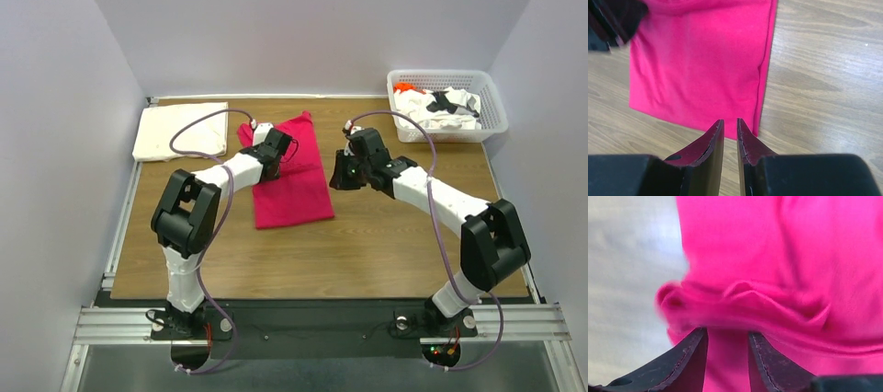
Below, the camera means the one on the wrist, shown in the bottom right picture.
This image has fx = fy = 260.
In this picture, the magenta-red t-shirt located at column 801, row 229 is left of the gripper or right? Right
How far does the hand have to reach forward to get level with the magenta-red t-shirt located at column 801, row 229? 4.8 cm
